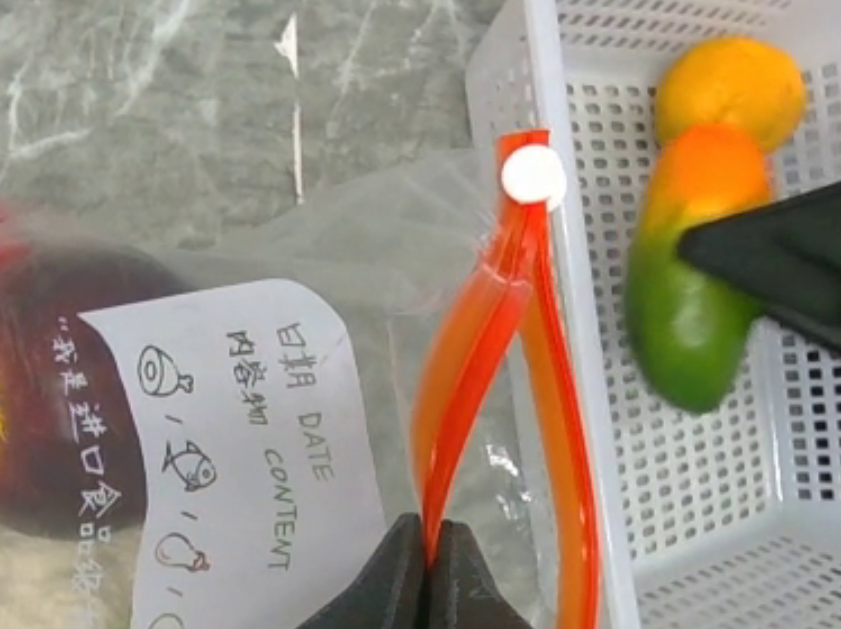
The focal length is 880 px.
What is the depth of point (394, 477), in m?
0.386
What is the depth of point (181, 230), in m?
0.348
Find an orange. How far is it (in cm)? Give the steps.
Pixel: (738, 81)
Edges: (660, 86), (804, 98)
Apparent size = √((804 − 660)² + (98 − 86)²) = 144 px
Physical size ≈ 7.7 cm
Depth = focal length × physical size ÷ apparent size = 880 × 7.7 ÷ 144 = 47.1 cm
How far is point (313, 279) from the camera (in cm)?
37.5
